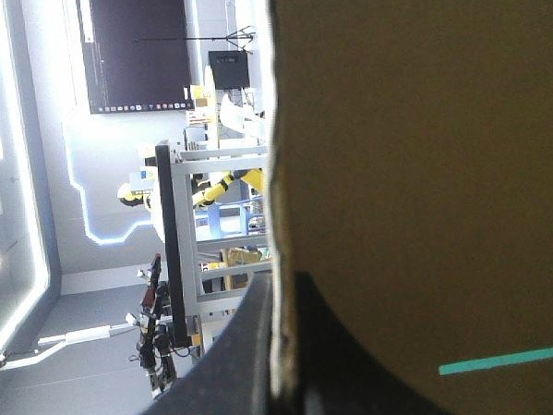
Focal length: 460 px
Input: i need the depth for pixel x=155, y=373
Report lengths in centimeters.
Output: 209.2 centimeters
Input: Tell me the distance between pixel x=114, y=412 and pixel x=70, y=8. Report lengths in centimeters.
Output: 414.7 centimeters
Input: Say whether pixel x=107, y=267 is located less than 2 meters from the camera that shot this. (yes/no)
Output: No
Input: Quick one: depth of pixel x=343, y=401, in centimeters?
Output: 6.6 centimeters
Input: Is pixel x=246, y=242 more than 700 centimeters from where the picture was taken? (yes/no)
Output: No
